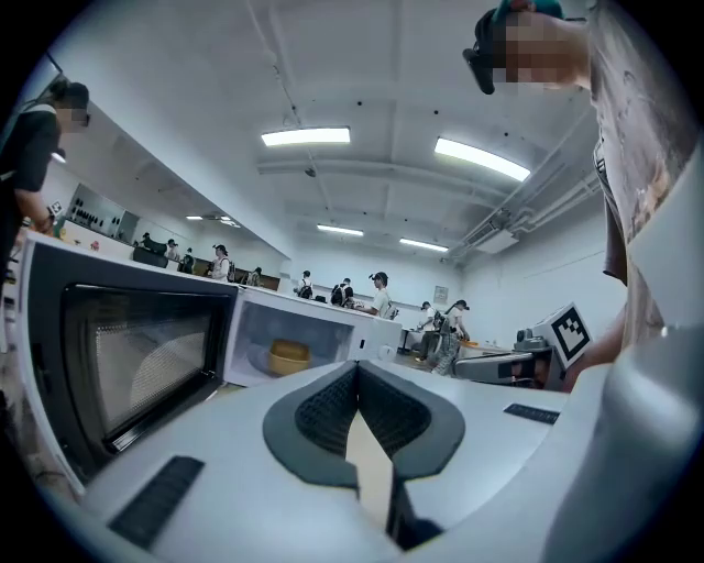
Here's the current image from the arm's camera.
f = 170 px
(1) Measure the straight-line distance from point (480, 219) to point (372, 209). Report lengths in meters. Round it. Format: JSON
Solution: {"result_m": 2.5}
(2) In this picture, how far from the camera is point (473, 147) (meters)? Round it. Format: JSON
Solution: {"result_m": 1.2}
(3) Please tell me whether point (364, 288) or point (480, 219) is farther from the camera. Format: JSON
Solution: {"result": "point (364, 288)"}
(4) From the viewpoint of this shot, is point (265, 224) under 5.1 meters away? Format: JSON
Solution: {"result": true}
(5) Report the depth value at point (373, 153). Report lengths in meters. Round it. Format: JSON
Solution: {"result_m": 2.4}
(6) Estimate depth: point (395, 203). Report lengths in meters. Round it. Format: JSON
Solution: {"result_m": 3.4}
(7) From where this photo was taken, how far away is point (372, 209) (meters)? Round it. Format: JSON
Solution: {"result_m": 3.8}
